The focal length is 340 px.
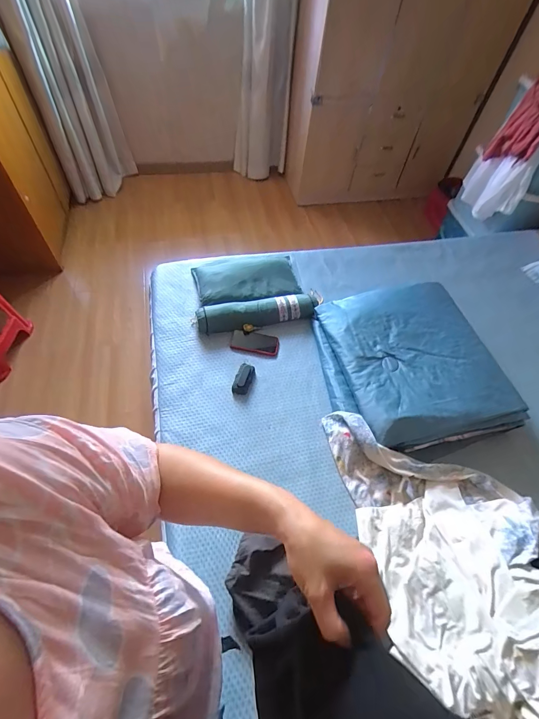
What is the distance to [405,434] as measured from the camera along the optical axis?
3.185 feet

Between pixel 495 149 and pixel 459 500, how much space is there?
1560 millimetres

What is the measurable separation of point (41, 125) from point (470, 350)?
97.74 inches

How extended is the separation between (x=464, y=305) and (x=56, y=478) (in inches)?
67.18

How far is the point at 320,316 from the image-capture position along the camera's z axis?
121.6cm

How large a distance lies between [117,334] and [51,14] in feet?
5.407

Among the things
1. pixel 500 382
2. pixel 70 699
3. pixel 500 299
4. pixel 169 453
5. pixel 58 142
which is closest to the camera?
pixel 70 699

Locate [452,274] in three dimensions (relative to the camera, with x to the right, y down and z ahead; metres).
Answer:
(0.834, -0.389, 1.545)

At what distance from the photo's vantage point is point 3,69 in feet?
4.584

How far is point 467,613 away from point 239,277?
1.169m

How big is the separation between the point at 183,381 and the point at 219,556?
0.513 meters

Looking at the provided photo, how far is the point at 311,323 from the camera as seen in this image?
1.234 metres

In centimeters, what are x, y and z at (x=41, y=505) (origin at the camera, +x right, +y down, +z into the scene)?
(-14.6, 9.4, 21.7)

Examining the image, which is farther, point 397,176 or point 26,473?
point 397,176

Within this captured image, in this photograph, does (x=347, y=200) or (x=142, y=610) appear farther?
(x=347, y=200)

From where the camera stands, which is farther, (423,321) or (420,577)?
(423,321)

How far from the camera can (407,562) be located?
33.03 inches

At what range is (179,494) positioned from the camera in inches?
14.71

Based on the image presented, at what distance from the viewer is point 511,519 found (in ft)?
2.822

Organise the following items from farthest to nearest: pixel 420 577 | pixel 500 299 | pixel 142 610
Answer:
pixel 500 299 > pixel 420 577 > pixel 142 610

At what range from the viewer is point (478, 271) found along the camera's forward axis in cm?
154.4

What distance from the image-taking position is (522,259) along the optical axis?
4.970 feet

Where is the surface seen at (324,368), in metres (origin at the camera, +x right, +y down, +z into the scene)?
(0.181, 0.029, 1.120)
